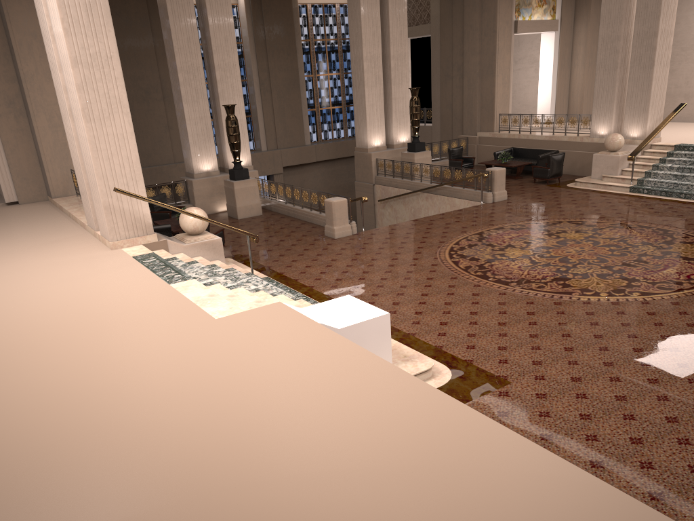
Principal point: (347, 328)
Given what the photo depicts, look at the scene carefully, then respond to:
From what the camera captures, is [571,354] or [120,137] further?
[120,137]

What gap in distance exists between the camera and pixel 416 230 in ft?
43.2

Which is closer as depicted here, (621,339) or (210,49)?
(621,339)

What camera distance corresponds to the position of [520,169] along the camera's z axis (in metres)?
18.1

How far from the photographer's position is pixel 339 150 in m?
25.8

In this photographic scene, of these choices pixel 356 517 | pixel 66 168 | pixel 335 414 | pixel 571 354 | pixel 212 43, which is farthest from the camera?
pixel 212 43

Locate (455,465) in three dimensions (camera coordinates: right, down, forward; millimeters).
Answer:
(675, 842, 3703)

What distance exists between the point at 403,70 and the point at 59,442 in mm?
17616

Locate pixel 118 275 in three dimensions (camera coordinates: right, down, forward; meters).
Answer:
(-3.09, -0.73, 8.10)

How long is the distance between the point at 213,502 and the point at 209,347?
2.32 metres

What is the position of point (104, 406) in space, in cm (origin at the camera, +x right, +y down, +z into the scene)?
(-192, 61, 472)

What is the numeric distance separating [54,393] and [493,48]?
19350mm

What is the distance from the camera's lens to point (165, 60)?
69.7 ft

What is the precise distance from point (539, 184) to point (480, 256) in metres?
7.45

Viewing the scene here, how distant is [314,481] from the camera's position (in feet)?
12.0

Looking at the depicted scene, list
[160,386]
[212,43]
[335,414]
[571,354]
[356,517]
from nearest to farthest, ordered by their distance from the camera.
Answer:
[356,517] < [335,414] < [160,386] < [571,354] < [212,43]

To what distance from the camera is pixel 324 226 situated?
1414cm

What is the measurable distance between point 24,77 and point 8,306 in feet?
27.2

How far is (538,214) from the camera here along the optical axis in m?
13.8

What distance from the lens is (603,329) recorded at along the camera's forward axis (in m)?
7.72

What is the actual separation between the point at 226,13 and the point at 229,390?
13.9 m

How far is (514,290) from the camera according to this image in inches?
366

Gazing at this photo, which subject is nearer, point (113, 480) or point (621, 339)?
point (113, 480)
